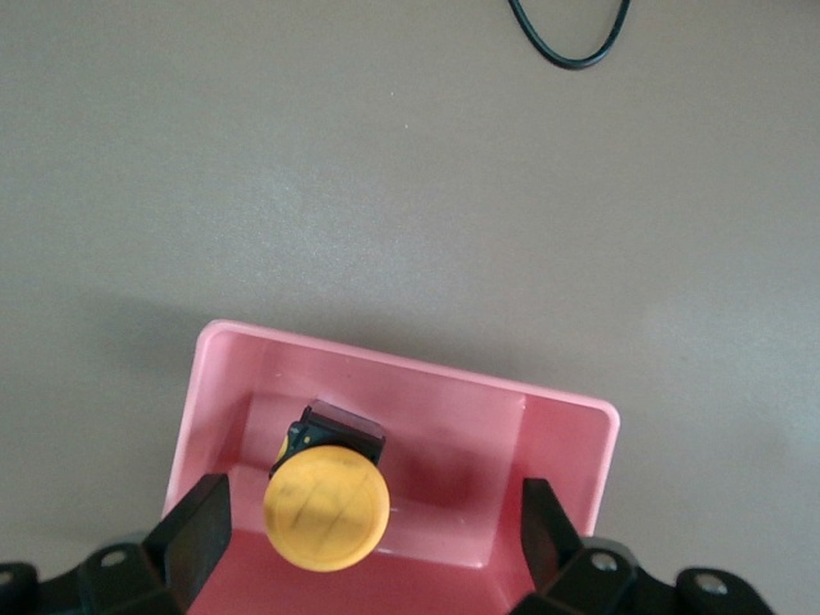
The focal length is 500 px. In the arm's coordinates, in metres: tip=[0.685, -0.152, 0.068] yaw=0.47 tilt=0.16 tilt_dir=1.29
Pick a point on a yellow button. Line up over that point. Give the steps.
Yellow button: pixel (327, 506)
Where the gripper would land: (380, 490)
Offset right in the image ≈ -0.017 m
Offset up in the image ≈ 0.001 m
Image right, in the arm's axes = (cos(yaw), sin(yaw)) = (cos(0.47), sin(0.47)) = (0.892, 0.453)
Image up, in the arm's axes = (-sin(yaw), cos(yaw)) = (-0.453, 0.892)
Move = offset right · image right + offset up · image up = -0.017 · (0.892, 0.453) + 0.001 · (-0.453, 0.892) = (-0.016, -0.007) m
New position = tip + move = (0.685, -0.152) + (-0.016, -0.007) = (0.669, -0.159) m
Distance to move = √((-0.016)² + (-0.007)²) = 0.017 m
Lined up already (within 0.02 m)? 0.017 < 0.02, so yes
